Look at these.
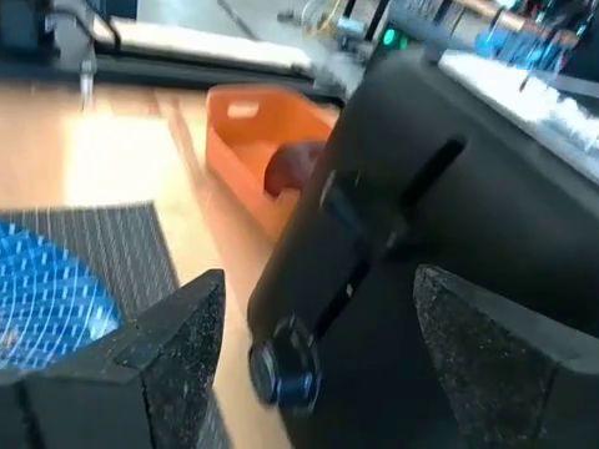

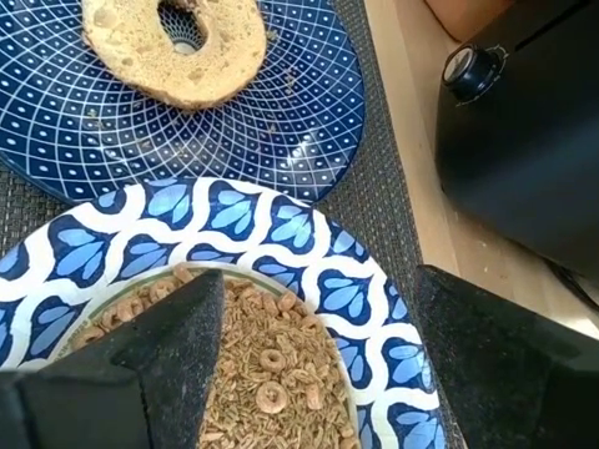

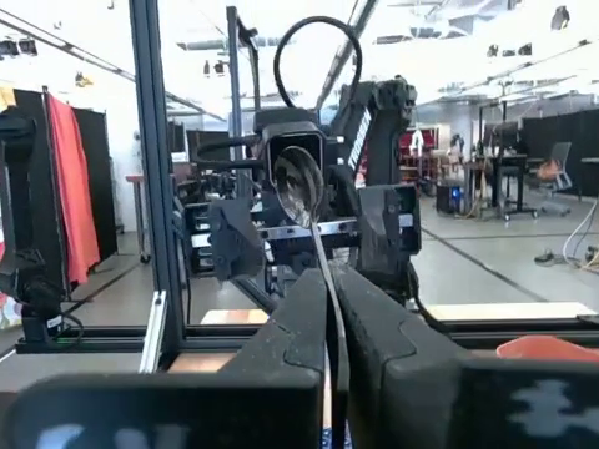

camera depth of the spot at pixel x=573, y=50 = 486.8 cm
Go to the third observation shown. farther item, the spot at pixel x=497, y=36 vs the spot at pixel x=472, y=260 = The spot at pixel x=497, y=36
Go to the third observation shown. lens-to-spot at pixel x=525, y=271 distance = 363.6 cm
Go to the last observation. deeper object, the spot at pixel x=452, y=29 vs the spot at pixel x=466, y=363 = The spot at pixel x=452, y=29
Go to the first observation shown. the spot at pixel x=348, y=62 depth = 346.9 cm
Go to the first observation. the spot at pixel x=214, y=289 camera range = 9.2 cm
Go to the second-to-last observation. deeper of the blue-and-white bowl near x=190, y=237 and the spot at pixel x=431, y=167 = The spot at pixel x=431, y=167
